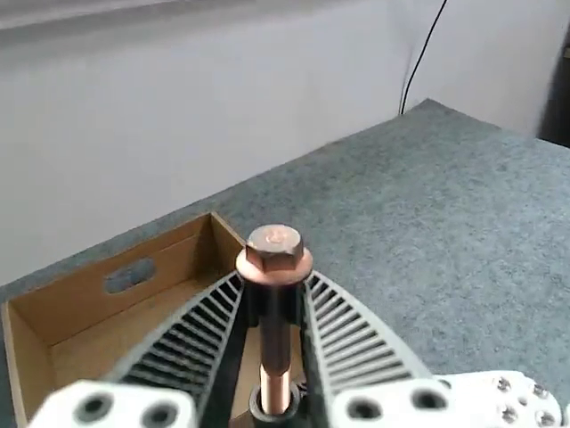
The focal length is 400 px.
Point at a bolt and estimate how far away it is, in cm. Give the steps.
Pixel: (273, 247)
Edges: (245, 248), (303, 248)
Size in the image = 303 - 245 = 58 px
Physical size ≈ 1.7 cm
Depth = focal length × physical size / size in the image = 400 × 1.7 / 58 = 11.7 cm
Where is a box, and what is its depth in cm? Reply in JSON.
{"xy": [68, 330], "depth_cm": 36.2}
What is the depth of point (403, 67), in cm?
65.1
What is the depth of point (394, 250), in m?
0.436
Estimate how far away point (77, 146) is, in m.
0.426
